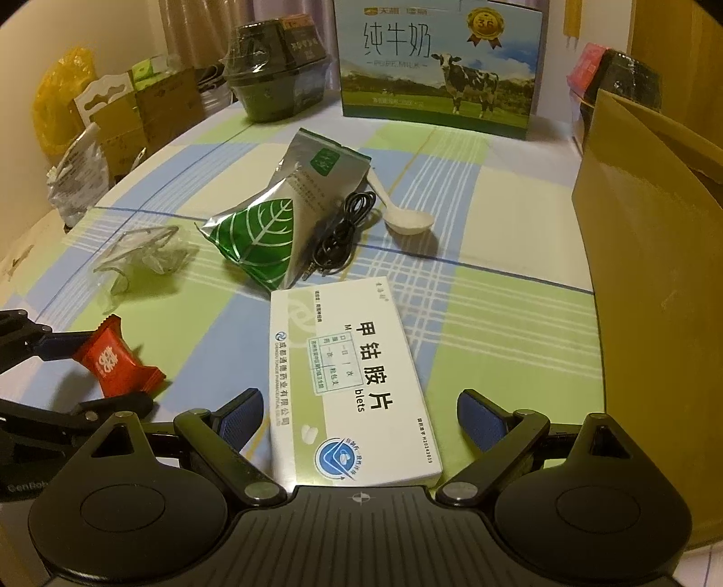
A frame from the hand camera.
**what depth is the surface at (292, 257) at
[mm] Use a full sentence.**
From the lens, the surface at (292, 257) is about 233 millimetres away.

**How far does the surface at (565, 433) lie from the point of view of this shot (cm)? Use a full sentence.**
Seen from the camera, the surface at (565, 433) lies at a depth of 7.8 centimetres.

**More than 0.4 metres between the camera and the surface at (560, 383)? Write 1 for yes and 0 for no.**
0

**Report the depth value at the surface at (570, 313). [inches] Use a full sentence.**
In camera coordinates, the surface at (570, 313) has a depth of 8.0 inches.

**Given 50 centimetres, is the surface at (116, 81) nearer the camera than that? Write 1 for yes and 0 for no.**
0

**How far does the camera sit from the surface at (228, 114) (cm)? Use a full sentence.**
The surface at (228, 114) appears at a camera distance of 52.7 centimetres.

